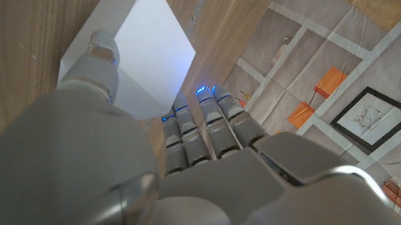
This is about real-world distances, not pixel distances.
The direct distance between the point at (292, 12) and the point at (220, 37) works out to 0.21 meters.
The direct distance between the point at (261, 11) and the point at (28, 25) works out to 0.53 meters.
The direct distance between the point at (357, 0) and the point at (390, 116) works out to 0.25 meters.
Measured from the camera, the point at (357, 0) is 0.42 meters away.
